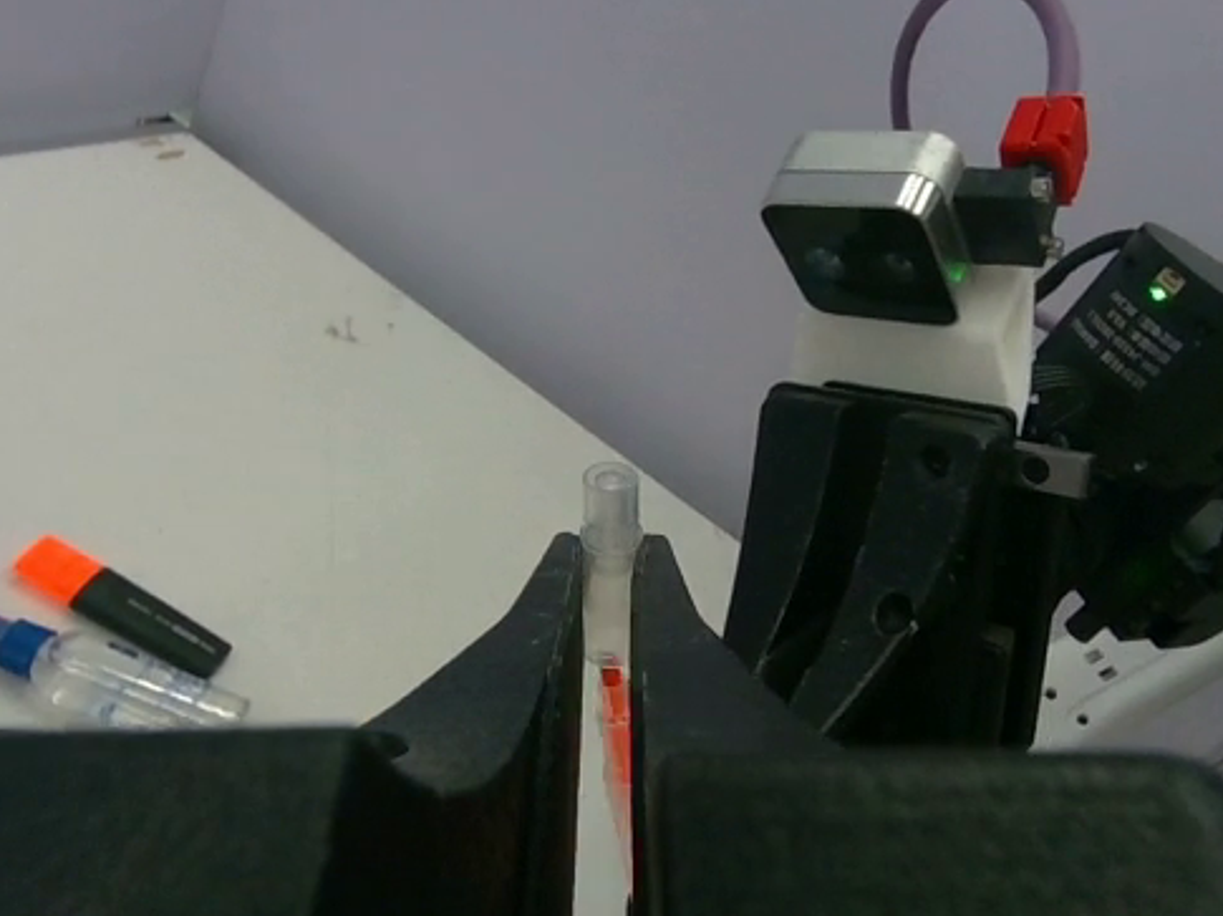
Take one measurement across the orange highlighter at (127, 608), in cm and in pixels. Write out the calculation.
Real size ≈ 10.7 cm
Endpoints: (21, 554), (225, 658)
Size in the image = sqrt((225 - 21)^2 + (658 - 554)^2) = 229 px
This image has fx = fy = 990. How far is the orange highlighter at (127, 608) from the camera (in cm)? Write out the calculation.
Distance = focal length * real size / size in the image = 990 * 10.7 / 229 = 46.3 cm
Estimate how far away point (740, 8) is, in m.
0.699
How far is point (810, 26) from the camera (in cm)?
68.6
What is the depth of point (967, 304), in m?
0.223
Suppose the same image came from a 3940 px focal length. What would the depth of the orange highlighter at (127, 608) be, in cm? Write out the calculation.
Distance = focal length * real size / size in the image = 3940 * 10.7 / 229 = 184.1 cm
